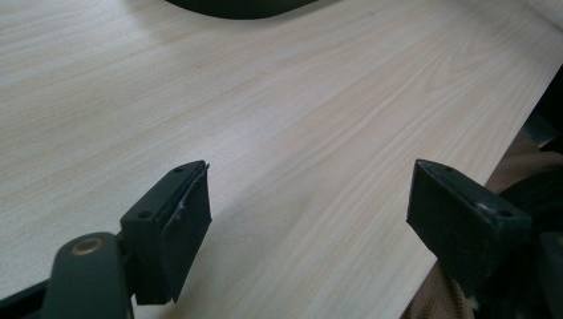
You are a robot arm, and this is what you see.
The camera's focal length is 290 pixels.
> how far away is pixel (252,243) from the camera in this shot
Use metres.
It's about 0.129 metres away.
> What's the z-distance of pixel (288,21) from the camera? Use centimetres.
20.4 centimetres from the camera.
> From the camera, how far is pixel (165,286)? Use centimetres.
It's roughly 6.8 centimetres from the lens.
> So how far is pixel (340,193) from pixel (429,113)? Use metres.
Estimated: 0.102 metres.
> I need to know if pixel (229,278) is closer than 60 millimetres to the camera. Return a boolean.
False
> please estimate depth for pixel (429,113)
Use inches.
Pixel (429,113) sits about 8.0 inches away.
